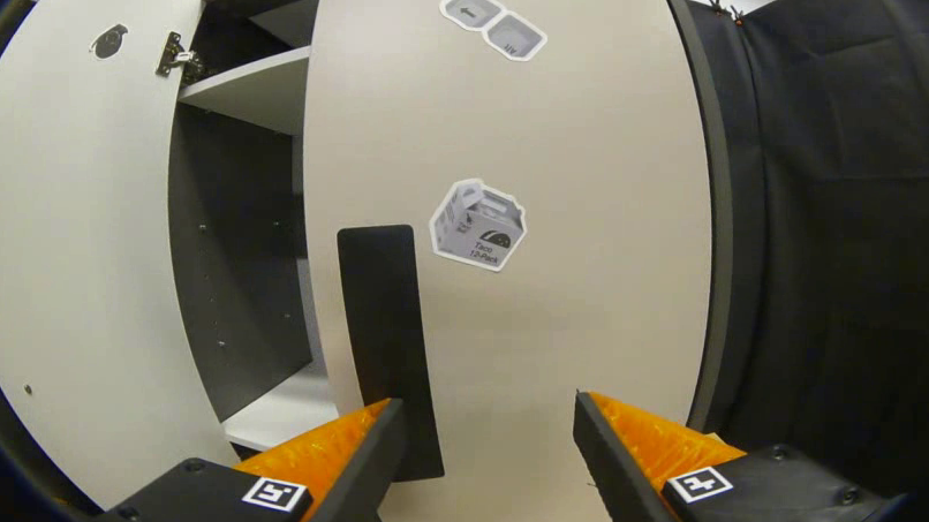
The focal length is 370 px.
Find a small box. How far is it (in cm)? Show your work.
Pixel: (477, 226)
Edges: (439, 206), (516, 247)
Size in the image = √((516 - 439)² + (247 - 206)²) = 87 px
Actual size ≈ 5.5 cm
Distance = focal length · actual size / size in the image = 370 · 5.5 / 87 = 23.4 cm
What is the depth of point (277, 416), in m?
0.368
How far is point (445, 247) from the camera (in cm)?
22.1
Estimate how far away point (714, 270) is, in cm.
22.3
